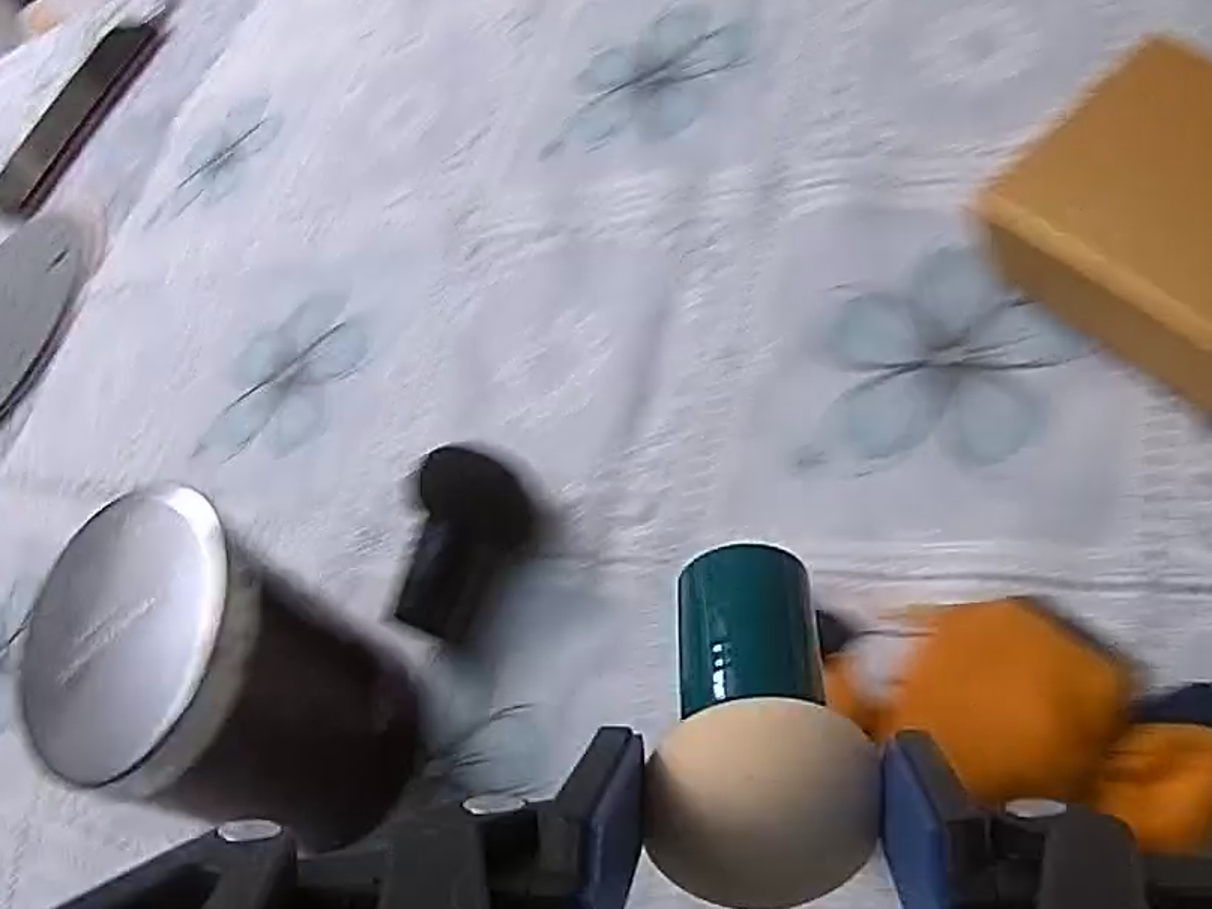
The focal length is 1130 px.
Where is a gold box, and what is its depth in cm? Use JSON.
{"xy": [1191, 218], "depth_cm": 27.0}
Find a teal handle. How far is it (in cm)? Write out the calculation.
Pixel: (750, 639)
Opposite edges: (679, 633), (815, 618)
Apparent span = √((815 - 679)² + (633 - 618)²) = 137 px
True span ≈ 1.9 cm
Depth = focal length × true span / apparent span = 1130 × 1.9 / 137 = 15.7 cm
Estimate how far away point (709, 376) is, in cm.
34.4
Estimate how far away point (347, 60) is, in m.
0.513
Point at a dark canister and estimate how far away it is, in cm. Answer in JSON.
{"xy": [191, 685], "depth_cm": 23.1}
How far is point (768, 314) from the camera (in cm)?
34.7
